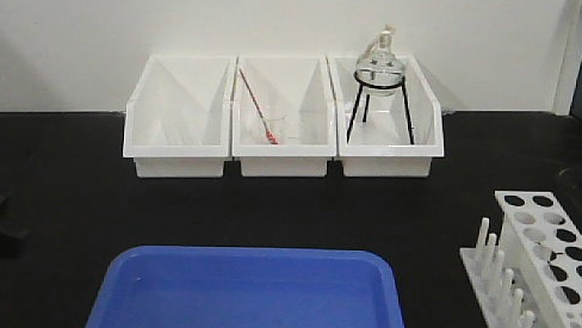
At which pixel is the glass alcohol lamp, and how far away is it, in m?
(378, 68), 0.937 m
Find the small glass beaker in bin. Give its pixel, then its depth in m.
(274, 125), 1.015 m
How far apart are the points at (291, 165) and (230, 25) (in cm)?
28.1
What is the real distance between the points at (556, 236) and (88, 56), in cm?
78.5
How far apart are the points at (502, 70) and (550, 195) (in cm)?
39.2
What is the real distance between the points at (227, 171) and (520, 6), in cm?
57.6
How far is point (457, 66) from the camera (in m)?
1.052
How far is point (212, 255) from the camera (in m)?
0.712
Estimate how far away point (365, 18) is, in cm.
101.5
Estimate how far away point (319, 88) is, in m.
1.049
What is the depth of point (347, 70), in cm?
103.9
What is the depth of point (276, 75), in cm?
104.6
